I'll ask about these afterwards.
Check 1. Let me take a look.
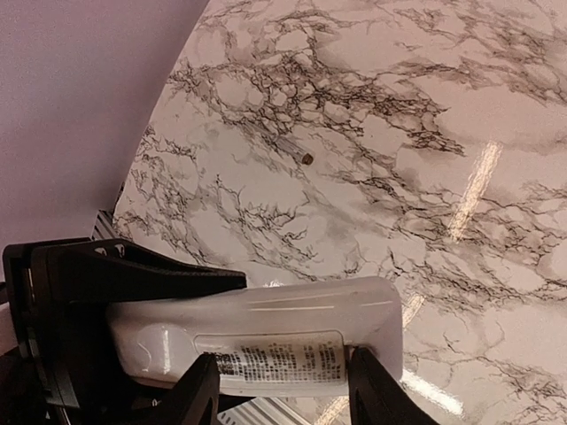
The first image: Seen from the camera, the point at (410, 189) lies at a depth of 12.3 in.
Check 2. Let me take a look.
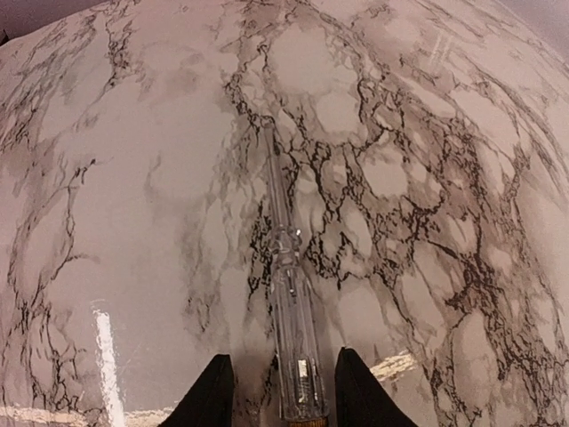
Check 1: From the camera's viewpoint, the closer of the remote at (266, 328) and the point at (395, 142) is the remote at (266, 328).
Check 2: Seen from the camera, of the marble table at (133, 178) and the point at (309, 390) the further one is the marble table at (133, 178).
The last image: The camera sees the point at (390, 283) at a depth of 4.4 in.
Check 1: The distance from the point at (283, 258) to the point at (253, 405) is 9.1 in.
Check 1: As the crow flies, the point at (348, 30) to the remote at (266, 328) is 15.9 in.
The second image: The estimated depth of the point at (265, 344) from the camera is 4.0 in.
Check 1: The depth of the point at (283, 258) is 15.2 in.
